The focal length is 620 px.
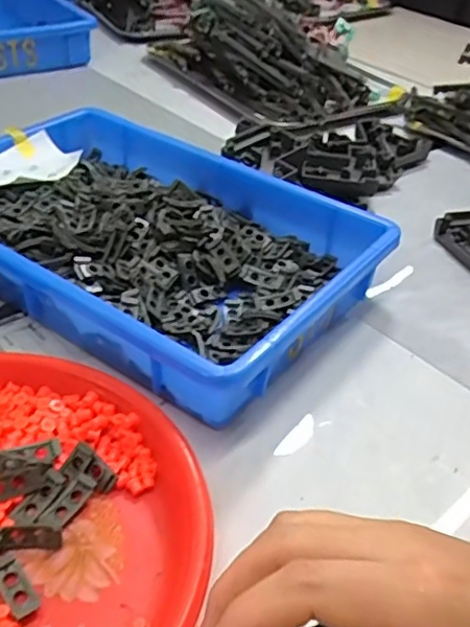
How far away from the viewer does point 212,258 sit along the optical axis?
0.522 metres

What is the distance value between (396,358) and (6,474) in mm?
291

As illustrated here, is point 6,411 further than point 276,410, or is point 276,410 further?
point 276,410

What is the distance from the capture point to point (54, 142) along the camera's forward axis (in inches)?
25.00

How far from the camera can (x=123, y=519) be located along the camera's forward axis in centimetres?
34.2

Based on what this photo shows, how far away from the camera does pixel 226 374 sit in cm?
36.0

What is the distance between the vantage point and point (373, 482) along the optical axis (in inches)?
15.32

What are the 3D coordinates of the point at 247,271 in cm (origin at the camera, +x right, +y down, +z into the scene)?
(1.0, -3.4, 51.6)

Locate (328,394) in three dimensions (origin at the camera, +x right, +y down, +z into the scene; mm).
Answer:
(65, 57, 434)

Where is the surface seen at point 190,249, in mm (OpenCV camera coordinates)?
(-37, -53, 520)

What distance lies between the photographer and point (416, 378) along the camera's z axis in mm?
461

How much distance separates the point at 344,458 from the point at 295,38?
0.599m

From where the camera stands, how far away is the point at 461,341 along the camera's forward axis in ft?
1.639

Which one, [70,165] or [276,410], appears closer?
[276,410]

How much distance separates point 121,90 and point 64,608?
30.05 inches

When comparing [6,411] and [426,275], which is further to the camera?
[426,275]

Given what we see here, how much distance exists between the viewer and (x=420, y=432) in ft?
1.383

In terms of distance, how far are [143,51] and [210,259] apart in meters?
0.613

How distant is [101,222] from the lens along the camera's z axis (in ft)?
1.721

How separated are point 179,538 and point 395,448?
6.38 inches

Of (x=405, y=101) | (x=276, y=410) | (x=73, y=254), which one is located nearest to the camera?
(x=276, y=410)

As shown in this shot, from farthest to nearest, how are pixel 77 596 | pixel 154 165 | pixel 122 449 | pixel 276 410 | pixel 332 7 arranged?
pixel 332 7, pixel 154 165, pixel 276 410, pixel 122 449, pixel 77 596

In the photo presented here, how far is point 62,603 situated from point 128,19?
0.991m
